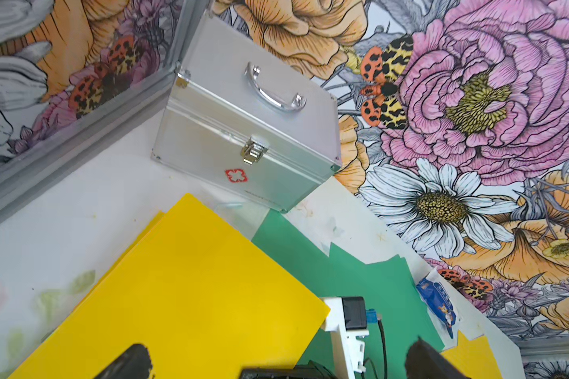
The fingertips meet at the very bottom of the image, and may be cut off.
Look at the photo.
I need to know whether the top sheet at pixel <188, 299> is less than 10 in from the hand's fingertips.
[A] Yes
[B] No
[A]

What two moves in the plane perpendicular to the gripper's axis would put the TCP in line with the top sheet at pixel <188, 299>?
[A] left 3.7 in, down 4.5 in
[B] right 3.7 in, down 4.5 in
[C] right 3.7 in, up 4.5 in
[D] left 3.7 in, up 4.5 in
[A]

